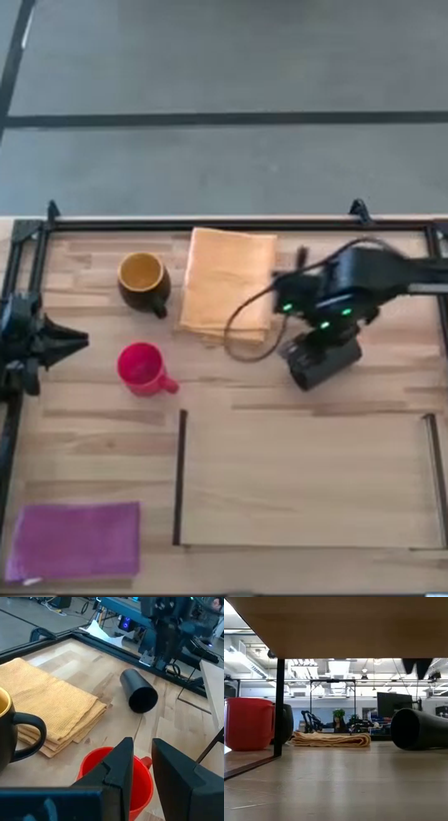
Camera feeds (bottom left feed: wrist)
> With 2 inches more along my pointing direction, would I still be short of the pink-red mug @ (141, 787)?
yes
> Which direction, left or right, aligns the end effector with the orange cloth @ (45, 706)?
left
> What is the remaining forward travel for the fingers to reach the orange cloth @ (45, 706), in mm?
272 millimeters
